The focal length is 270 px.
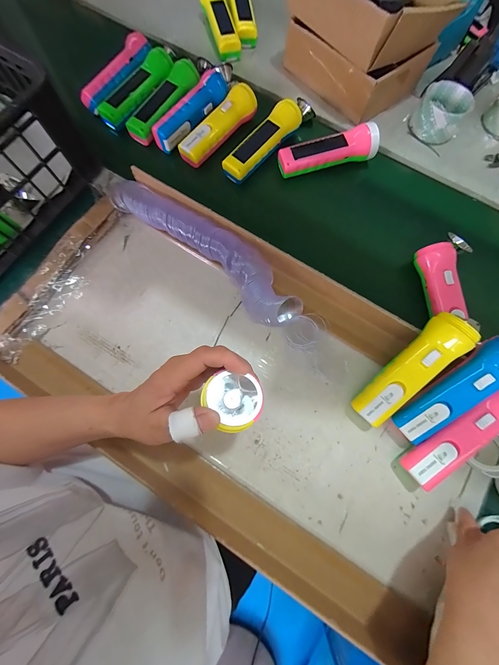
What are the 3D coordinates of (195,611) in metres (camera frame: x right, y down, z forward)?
(-0.050, 0.255, 0.249)

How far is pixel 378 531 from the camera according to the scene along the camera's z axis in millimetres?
333

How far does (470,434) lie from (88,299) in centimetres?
53.3

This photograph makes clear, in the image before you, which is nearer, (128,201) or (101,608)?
(101,608)

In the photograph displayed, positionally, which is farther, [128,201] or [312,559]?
[128,201]

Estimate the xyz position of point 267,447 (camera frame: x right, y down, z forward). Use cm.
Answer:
(2.4, 15.0, 35.6)

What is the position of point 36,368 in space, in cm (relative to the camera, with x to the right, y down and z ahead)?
(-29.7, 5.0, 38.0)

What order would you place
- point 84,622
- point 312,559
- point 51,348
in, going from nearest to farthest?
point 84,622 → point 312,559 → point 51,348

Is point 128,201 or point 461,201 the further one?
point 461,201

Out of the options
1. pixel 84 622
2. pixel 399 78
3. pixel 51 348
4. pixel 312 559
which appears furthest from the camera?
pixel 399 78

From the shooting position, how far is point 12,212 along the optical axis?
41.8 cm

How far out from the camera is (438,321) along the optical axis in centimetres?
32.0

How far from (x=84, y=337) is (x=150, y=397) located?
0.770ft

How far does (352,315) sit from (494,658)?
33.6 cm

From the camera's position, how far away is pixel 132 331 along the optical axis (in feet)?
1.280

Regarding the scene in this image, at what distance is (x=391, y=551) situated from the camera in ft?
1.074

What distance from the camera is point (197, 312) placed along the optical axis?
39.6 centimetres

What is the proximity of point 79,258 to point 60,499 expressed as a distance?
0.324m

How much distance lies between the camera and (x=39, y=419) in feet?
0.868

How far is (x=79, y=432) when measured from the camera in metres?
0.257

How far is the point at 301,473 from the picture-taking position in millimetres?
349

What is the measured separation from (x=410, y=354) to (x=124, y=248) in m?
0.431

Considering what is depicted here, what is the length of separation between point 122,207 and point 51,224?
115 millimetres
